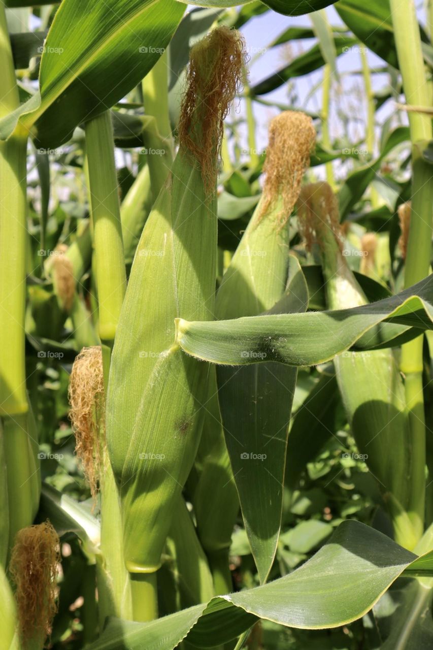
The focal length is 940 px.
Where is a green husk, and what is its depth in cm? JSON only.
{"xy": [153, 308], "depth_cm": 53.7}
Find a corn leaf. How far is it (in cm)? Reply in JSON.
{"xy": [310, 427], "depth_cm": 77.4}
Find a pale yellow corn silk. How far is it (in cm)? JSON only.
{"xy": [210, 96], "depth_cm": 54.3}
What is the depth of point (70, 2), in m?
0.51
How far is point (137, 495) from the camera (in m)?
0.55
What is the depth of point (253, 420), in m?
0.58
